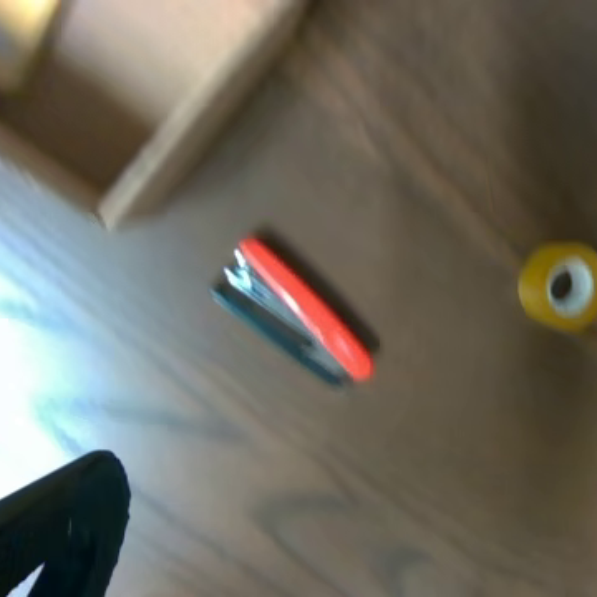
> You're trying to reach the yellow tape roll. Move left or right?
Right
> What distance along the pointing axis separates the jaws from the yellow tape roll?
0.263 m
